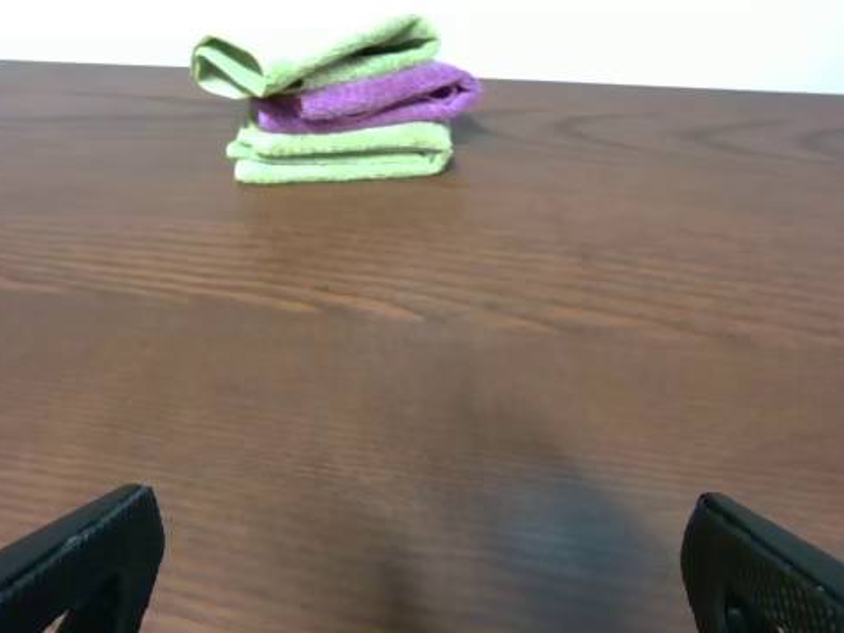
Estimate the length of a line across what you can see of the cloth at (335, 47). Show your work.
Actual size: about 17.8 cm
Endpoints: (191, 69), (435, 33)
Size in pixels = sqrt((435 - 191)^2 + (69 - 33)^2) = 247 px
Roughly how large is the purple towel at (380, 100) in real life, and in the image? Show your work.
Actual size: about 16.3 cm
Endpoints: (256, 121), (478, 84)
Size in pixels = sqrt((478 - 256)^2 + (121 - 84)^2) = 225 px
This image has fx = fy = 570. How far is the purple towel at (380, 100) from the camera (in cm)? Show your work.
Distance from the camera = focal length * actual size / size in pixels = 570 * 16.3 / 225 = 41.3 cm
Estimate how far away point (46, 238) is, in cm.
38.5
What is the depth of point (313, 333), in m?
0.319
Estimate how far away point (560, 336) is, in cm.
31.5
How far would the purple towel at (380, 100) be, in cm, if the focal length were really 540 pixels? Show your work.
Distance from the camera = focal length * actual size / size in pixels = 540 * 16.3 / 225 = 39.1 cm
